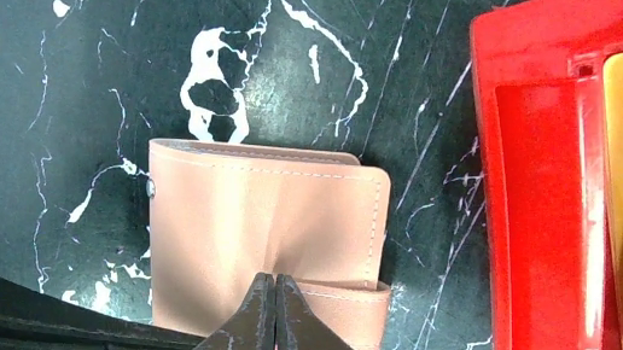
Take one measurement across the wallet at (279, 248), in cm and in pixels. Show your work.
Real size ≈ 8.3 cm
Opposite edges: (149, 237), (380, 257)
Size in the image = √((380 − 149)² + (257 − 237)²) = 232 px
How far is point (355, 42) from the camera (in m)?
0.138
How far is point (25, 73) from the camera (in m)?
0.172
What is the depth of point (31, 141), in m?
0.182
